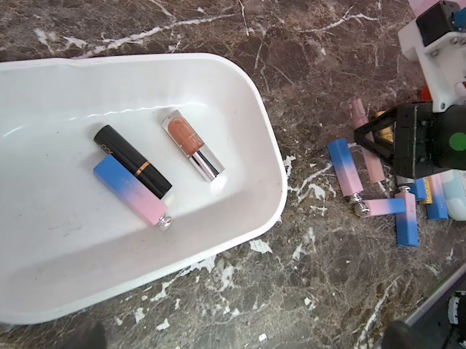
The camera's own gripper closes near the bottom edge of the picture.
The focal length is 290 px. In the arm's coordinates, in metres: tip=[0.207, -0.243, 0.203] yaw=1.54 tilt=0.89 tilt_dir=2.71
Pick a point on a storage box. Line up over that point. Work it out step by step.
Storage box: pixel (257, 126)
Spot straight below the gripper: (150, 298)
Gap right in the image ≈ 0.079 m
Gap up in the image ≈ 0.151 m
Image right, in the arm's axes = (cos(yaw), sin(yaw)) = (cos(1.54), sin(1.54)) = (0.031, 1.000)
Image up, in the arm's axes = (-sin(yaw), cos(yaw)) = (-1.000, 0.031)
Move = gap right * image right + gap up * image up = 0.079 * (0.031, 1.000) + 0.151 * (-1.000, 0.031) = (-0.149, 0.084) m
Target = tip + move = (0.207, -0.243) + (-0.149, 0.084) = (0.058, -0.159) m
Length of the move = sqrt((-0.149)^2 + 0.084^2) = 0.171 m
Lined up before moving (within 0.02 m)? 0.171 >= 0.02, so no
